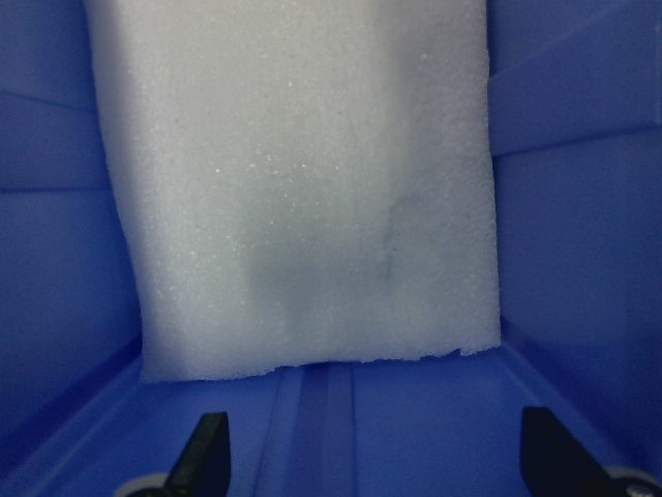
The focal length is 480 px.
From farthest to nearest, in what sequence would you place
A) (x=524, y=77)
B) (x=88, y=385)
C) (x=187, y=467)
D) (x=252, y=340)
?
(x=252, y=340), (x=88, y=385), (x=524, y=77), (x=187, y=467)

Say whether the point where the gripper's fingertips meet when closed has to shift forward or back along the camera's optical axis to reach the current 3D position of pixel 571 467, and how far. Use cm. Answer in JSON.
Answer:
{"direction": "back", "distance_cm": 4.7}

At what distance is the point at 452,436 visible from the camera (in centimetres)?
16.4

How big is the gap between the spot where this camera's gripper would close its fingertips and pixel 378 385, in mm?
44

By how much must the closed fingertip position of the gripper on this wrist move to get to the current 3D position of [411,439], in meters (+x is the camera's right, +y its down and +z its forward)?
(0.014, 0.007, 0.004)

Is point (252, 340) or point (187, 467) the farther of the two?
point (252, 340)

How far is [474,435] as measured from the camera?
163 mm

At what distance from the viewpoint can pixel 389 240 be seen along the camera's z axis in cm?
21.3

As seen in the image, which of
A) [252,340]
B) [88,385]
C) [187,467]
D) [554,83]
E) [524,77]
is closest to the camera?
[187,467]

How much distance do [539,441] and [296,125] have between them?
0.488 feet

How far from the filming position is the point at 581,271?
0.483 ft

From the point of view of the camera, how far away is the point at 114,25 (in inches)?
7.95

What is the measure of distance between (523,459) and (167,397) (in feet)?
0.482

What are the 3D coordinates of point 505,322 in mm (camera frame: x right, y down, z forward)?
(77, 32, 215)

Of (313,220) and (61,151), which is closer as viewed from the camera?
(61,151)

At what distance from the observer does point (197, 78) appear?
204mm

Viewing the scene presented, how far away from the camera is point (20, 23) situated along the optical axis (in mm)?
164

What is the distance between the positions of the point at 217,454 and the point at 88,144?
139mm

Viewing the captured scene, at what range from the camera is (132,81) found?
0.205 meters

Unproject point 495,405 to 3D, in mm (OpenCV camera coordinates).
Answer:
(61, 59, 181)

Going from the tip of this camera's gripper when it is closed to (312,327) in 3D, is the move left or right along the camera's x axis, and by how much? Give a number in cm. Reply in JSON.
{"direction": "left", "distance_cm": 2.2}

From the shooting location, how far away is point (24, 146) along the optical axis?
0.160 m

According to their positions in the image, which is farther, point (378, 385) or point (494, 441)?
point (378, 385)

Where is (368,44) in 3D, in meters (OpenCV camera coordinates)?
(0.015, -0.087, 0.202)

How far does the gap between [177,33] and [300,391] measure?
6.30 inches

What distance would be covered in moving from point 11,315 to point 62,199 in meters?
0.049

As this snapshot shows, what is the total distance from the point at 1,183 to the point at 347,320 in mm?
139
